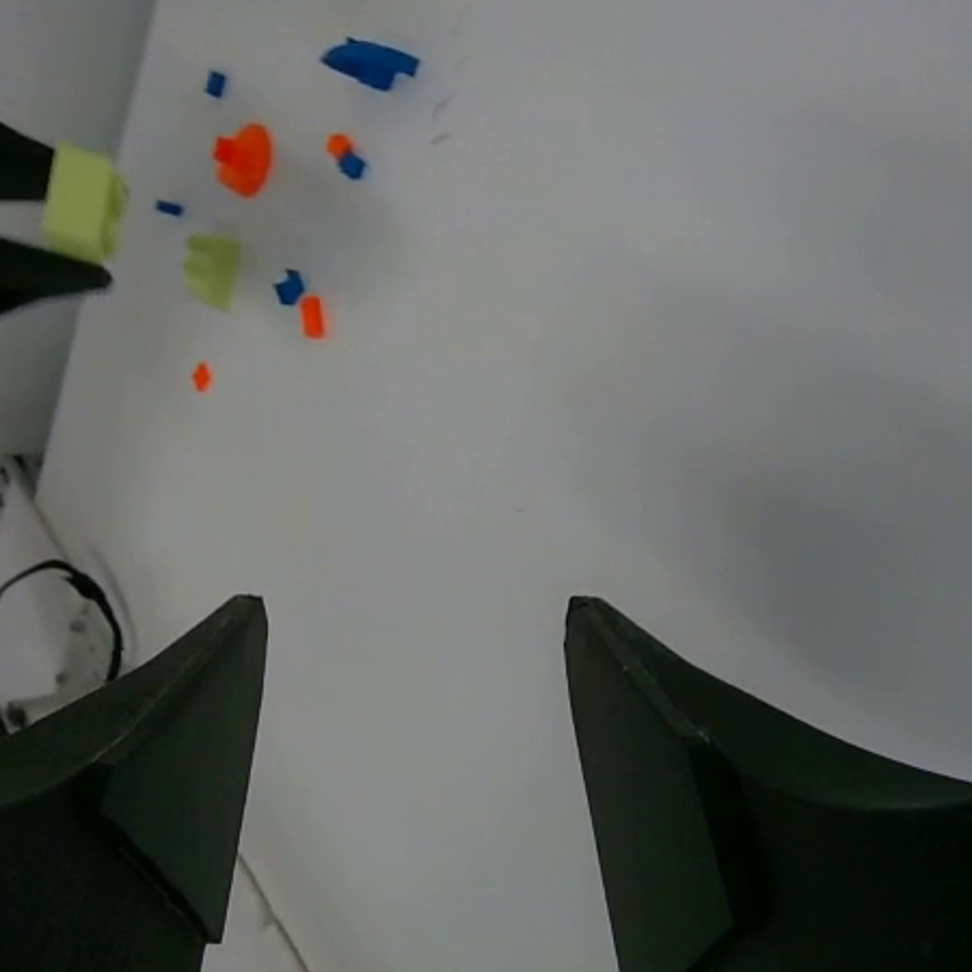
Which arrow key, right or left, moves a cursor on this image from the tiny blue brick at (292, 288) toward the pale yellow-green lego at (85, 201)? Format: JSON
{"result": "left"}

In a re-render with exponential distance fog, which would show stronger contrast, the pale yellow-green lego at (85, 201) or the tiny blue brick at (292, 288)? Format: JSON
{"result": "the pale yellow-green lego"}

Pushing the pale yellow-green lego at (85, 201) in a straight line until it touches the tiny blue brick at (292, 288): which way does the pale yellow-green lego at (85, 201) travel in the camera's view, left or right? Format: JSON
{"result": "right"}

